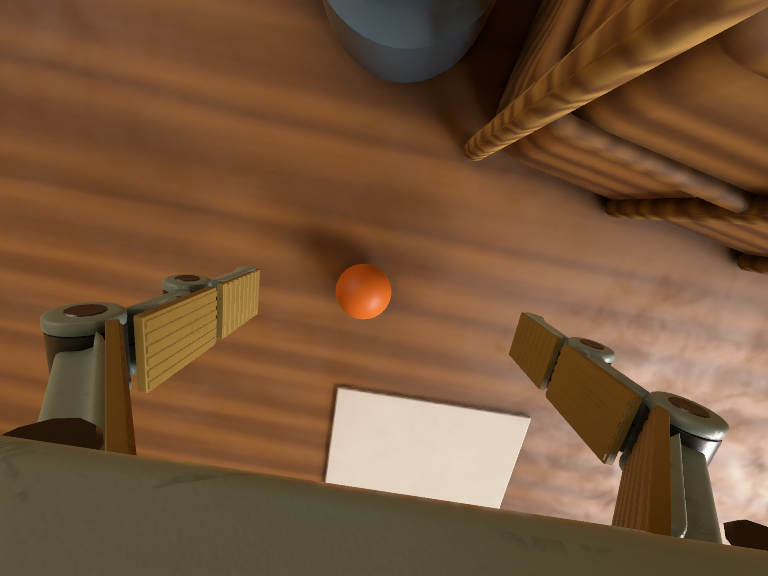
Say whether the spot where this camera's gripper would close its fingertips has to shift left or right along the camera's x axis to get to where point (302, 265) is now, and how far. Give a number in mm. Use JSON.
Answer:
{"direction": "left", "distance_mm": 69}

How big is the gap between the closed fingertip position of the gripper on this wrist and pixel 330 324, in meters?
0.07

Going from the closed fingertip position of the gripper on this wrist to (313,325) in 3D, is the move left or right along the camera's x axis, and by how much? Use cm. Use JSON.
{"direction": "left", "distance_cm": 6.4}

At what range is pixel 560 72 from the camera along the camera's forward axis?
8.8 centimetres

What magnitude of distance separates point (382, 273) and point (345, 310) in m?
0.04

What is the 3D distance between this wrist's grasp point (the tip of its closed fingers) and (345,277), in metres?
0.04

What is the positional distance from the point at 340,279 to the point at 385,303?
3.7cm

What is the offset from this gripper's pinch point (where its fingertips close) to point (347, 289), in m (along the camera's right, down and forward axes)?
(-0.028, -0.016, 0.004)

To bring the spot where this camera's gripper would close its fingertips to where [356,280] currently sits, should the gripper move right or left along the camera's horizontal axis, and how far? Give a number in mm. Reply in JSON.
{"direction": "left", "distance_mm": 22}

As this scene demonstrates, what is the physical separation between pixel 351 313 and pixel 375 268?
3.7 centimetres

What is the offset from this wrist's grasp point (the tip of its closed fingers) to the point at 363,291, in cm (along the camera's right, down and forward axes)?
(-1.7, -1.4, 0.1)

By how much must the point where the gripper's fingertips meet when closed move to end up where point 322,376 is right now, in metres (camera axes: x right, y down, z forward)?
(-0.059, 0.064, 0.066)

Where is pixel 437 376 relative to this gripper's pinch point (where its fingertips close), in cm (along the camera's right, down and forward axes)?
(4.5, 6.3, 6.2)

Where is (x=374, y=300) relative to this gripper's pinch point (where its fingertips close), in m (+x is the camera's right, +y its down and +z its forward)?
(-0.009, -0.008, 0.004)

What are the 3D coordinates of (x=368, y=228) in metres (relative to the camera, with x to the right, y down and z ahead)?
(-0.012, -0.047, 0.228)

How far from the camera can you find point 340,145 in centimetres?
21.3

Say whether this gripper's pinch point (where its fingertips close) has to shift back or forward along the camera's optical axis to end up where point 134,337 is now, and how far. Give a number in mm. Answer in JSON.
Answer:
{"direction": "back", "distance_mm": 85}

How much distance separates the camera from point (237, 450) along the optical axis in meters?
0.29

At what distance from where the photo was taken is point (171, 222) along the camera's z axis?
0.23m

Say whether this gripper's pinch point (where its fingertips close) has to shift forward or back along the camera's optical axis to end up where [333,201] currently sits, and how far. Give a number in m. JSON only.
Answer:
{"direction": "forward", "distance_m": 0.024}
